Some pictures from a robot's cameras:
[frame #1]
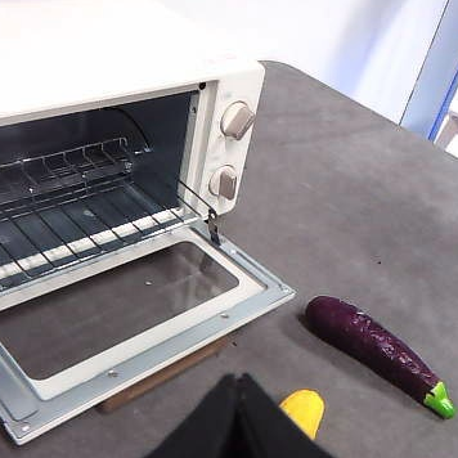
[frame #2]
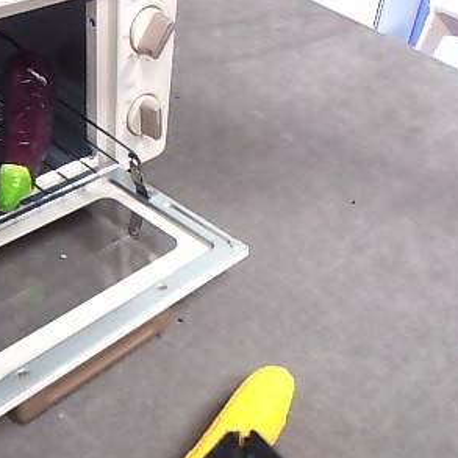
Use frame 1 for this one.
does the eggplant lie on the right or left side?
Right
